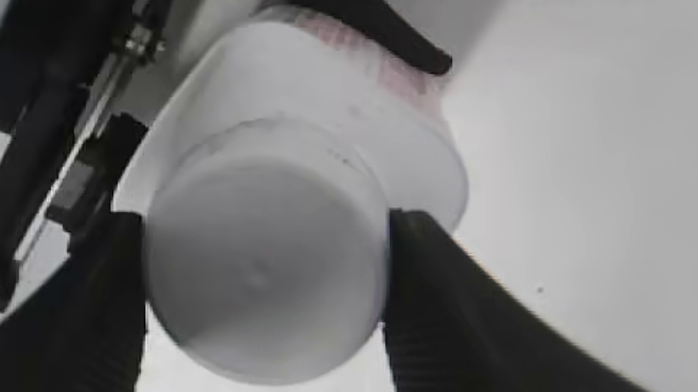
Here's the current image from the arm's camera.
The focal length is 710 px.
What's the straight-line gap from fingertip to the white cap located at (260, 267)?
The white cap located at (260, 267) is 1.6 cm away.

